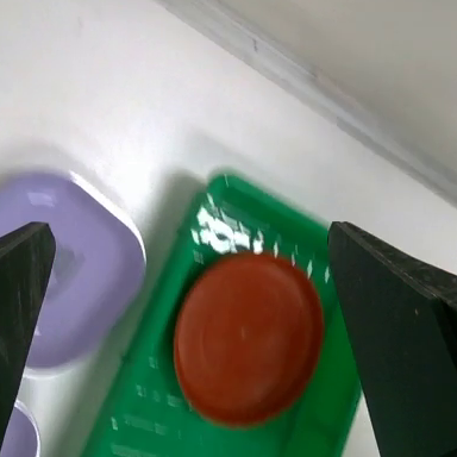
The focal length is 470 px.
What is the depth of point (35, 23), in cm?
39.9
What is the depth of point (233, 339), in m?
0.459
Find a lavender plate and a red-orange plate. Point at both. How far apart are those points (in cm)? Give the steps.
Lavender plate: at (99, 265), depth ≈ 41.5 cm
Red-orange plate: at (249, 321), depth ≈ 46.7 cm
Gap across the image ≈ 15.3 cm
Depth gap = 46.7 − 41.5 = 5.2 cm
Total distance = √(gap across the image² + depth gap²) = √(15.3² + 5.2²) = 16.2 cm
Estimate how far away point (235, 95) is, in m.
0.483
